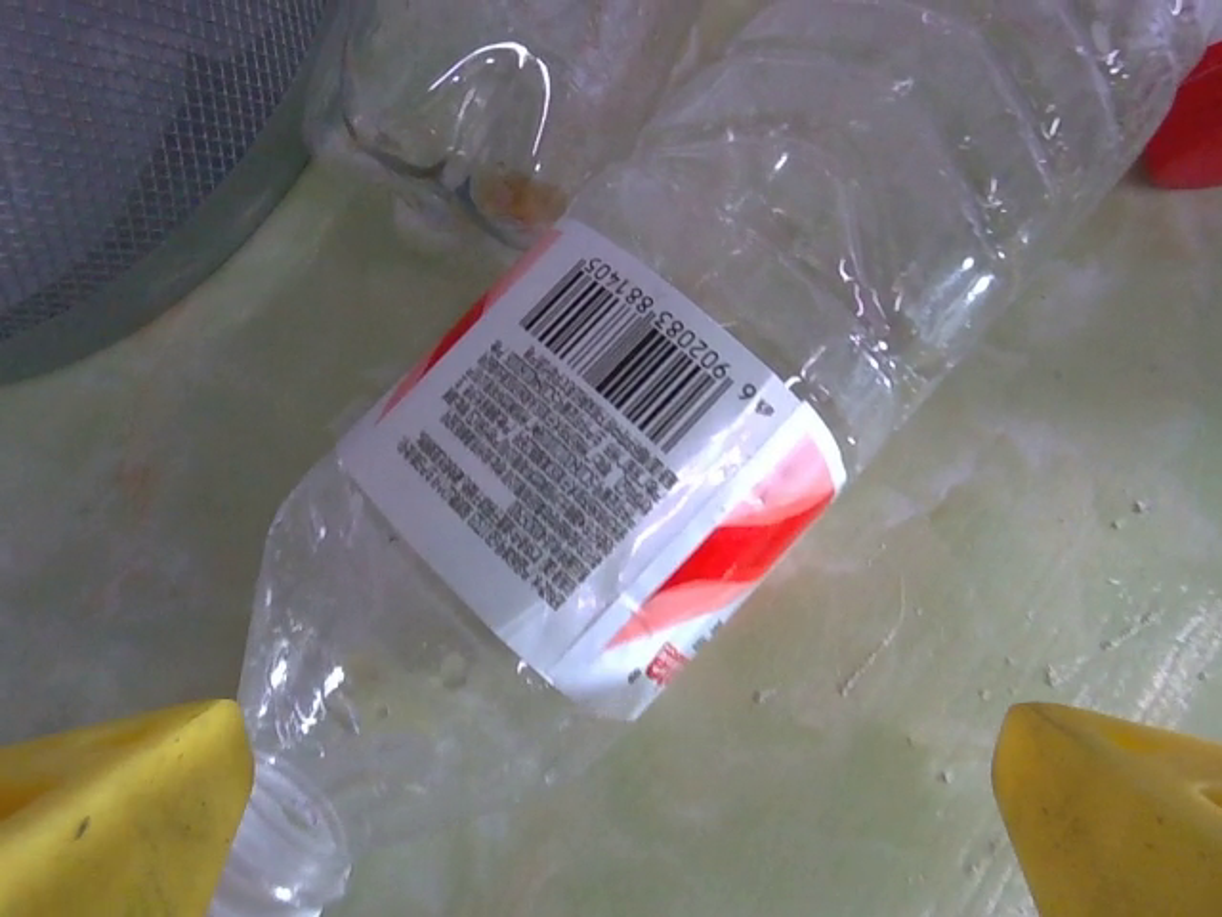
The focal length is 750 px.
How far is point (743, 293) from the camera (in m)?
0.10
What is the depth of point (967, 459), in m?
0.15
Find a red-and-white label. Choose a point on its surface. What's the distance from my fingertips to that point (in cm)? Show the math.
Where the fingertips would meet: at (619, 692), depth ~ 9.5 cm
Red-and-white label: at (592, 459), depth ~ 9.6 cm
Ahead = object depth - fingertip depth = 9.6 - 9.5 = 0.1 cm
Right of the fingertips ~ -0.3 cm
Down from the fingertips ~ -3.0 cm
Straight-line distance = sqrt(ahead**2 + right**2 + down**2) = sqrt(0.1**2 + (-0.3)**2 + (-3.0)**2) = 3.0 cm
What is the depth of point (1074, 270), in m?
0.16
